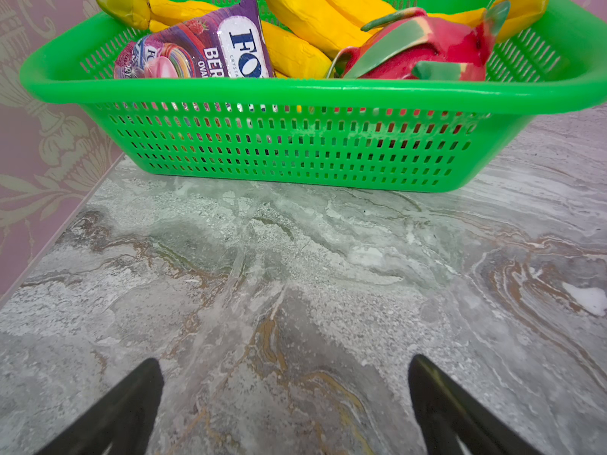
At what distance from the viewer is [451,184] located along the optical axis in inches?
7.88

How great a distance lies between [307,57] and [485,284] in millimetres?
223

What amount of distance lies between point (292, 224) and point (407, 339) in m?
0.105

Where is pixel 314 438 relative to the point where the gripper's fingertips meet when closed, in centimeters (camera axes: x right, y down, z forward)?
(1.2, 4.7, 3.0)

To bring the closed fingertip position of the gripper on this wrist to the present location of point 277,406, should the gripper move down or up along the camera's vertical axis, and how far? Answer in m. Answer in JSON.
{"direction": "down", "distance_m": 0.038}

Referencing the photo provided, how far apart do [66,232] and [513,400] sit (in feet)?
1.047

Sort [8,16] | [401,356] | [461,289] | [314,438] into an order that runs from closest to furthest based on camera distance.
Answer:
[314,438], [401,356], [461,289], [8,16]

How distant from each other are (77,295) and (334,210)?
0.196 m

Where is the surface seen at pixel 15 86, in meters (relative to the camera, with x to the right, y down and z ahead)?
(-0.263, -0.121, 0.212)

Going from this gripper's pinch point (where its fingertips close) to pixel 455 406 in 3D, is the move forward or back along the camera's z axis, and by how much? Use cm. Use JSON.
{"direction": "back", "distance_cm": 2.1}

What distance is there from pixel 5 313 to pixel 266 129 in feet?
0.703

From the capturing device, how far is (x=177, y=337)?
0.152 meters

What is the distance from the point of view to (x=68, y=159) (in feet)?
0.869

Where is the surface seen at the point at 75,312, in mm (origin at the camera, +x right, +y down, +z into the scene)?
(-154, 53, 162)

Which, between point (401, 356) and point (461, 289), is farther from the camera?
point (461, 289)

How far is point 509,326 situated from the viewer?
157mm

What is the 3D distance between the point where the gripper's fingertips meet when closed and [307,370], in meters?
0.054

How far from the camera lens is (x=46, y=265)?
0.182m

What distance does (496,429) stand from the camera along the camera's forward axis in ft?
0.217

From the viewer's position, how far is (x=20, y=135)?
219mm

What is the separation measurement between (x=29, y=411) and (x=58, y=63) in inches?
8.70

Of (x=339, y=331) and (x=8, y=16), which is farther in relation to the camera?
(x=8, y=16)

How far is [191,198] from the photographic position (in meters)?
0.221

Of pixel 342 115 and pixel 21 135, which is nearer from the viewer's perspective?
pixel 342 115

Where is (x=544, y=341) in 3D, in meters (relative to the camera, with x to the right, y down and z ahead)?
(0.132, 0.059, 0.152)

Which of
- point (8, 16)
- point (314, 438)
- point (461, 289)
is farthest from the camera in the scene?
point (8, 16)

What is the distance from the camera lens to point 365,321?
0.158 meters
